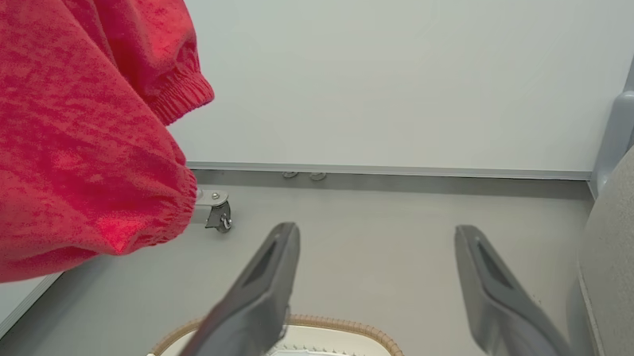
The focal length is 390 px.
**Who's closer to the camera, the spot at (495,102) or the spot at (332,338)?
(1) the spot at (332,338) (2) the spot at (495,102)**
1

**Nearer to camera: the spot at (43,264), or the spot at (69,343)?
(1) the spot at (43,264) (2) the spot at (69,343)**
1

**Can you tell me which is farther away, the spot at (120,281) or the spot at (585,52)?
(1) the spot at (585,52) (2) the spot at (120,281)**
2

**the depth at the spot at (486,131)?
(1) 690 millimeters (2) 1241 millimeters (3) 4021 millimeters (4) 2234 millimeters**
1

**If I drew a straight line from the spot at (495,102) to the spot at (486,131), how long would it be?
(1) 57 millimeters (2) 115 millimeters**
1

